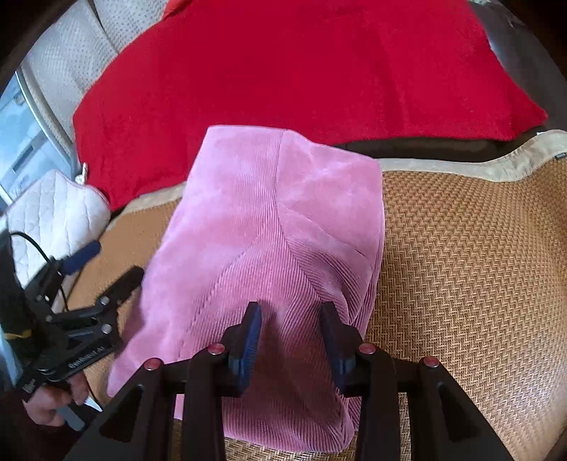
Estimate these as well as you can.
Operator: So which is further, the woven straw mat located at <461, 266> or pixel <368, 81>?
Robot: pixel <368, 81>
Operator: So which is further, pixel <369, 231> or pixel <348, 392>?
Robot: pixel <369, 231>
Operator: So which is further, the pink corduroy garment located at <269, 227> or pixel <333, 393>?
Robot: pink corduroy garment located at <269, 227>
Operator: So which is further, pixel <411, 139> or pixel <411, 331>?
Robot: pixel <411, 139>
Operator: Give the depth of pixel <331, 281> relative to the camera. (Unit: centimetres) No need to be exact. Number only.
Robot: 13
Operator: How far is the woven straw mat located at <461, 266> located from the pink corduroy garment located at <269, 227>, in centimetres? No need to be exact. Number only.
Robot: 18
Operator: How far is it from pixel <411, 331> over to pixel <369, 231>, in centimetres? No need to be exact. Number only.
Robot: 9
